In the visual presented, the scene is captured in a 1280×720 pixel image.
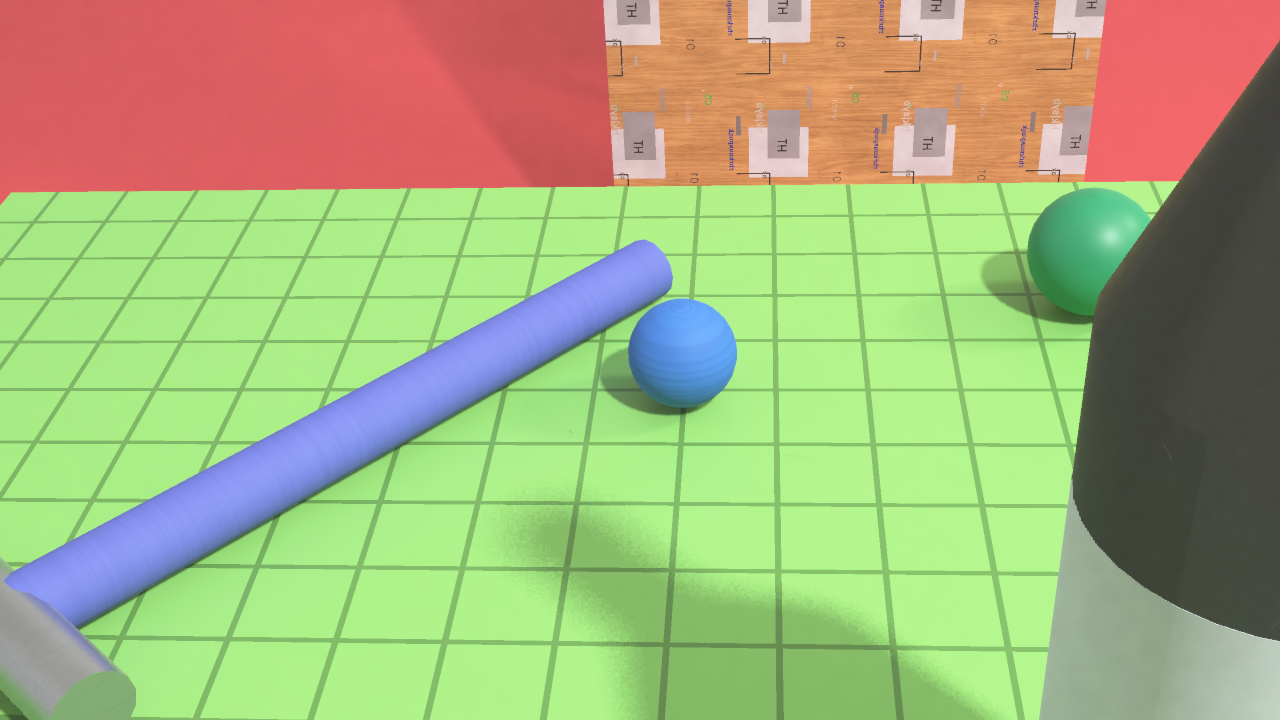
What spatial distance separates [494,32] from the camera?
9.203 ft

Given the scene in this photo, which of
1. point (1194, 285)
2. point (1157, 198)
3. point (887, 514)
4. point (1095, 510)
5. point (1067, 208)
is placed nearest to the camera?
point (1194, 285)

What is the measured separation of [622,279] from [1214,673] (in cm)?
37.6

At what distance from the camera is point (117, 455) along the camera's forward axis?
57.3cm

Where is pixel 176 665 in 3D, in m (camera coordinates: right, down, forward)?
(-0.141, 0.093, 0.481)

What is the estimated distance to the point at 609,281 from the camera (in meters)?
0.616

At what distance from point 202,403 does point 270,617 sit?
13.0cm

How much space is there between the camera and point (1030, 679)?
460 mm

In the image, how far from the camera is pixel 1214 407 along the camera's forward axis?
247 mm

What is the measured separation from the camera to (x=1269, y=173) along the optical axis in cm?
24.0

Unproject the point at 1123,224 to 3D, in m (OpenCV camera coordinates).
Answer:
(0.181, -0.051, 0.593)

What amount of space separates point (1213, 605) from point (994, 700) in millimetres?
200

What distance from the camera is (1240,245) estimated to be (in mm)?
244

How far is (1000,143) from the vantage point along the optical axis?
183.9cm

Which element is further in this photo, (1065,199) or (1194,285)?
(1065,199)

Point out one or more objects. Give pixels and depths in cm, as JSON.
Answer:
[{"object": "ball", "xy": [1082, 245], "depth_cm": 59.3}]

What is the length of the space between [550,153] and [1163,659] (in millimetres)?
2155

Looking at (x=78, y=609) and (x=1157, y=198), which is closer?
(x=78, y=609)
